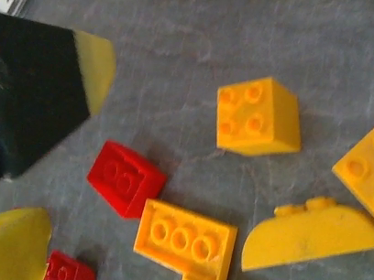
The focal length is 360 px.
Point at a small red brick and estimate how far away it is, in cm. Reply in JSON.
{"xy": [125, 178], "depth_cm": 23.4}
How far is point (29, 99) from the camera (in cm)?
12.5
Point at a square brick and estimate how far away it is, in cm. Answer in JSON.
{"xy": [256, 115], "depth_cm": 17.3}
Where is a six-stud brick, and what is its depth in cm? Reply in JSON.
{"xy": [185, 240], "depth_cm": 21.2}
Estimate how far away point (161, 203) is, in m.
0.222
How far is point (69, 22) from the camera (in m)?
0.356
